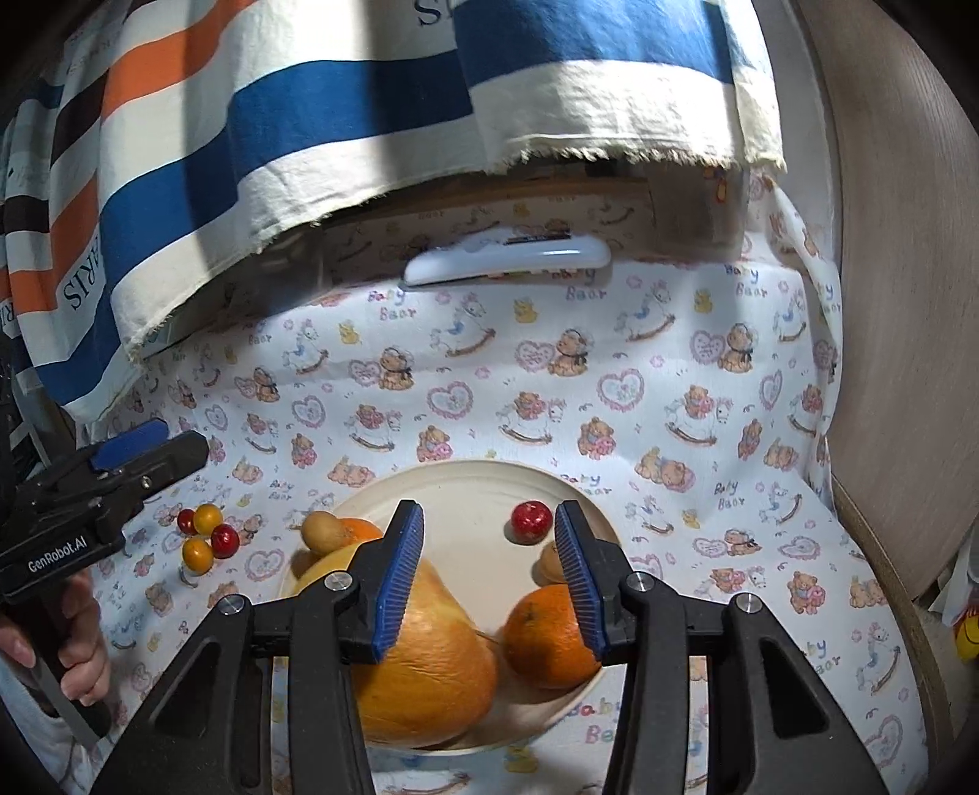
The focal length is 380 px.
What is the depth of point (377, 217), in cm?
34.2
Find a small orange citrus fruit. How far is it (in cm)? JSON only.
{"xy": [545, 652], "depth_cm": 12.4}
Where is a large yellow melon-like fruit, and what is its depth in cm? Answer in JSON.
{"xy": [433, 685], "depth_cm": 9.0}
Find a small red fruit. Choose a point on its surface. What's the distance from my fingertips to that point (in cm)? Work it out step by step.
Where the fingertips would meet: at (492, 515), depth ≈ 12.9 cm
Small red fruit: at (532, 517), depth ≈ 21.5 cm
Ahead = object depth − fingertip depth = 21.5 − 12.9 = 8.6 cm
Right of the fingertips ≈ 2.4 cm
Down from the fingertips ≈ 2.6 cm
Distance = √(ahead² + right² + down²) = √(8.6² + 2.4² + 2.6²) = 9.3 cm
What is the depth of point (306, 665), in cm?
4.9
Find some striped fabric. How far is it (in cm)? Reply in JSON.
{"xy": [215, 172], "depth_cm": 17.6}
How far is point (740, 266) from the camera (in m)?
0.216
